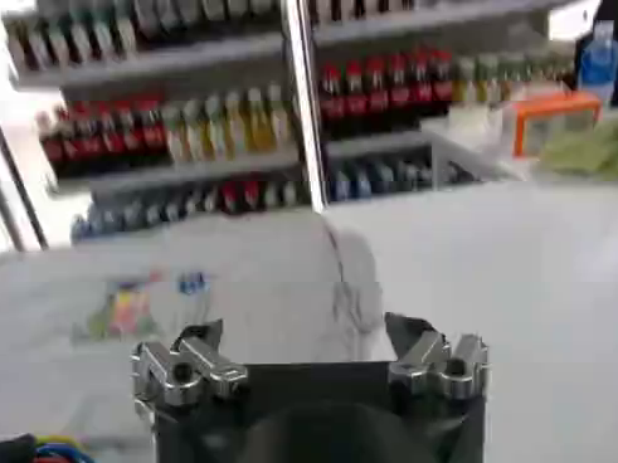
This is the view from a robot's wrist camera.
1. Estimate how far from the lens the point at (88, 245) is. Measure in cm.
52.4 cm.
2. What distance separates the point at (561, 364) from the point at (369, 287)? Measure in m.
0.169 m.
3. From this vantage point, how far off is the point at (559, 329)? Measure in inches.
13.6 in.
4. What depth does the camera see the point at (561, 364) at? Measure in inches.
12.4 in.
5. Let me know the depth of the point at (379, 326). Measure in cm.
36.2 cm.
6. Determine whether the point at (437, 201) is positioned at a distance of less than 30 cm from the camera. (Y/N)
N.
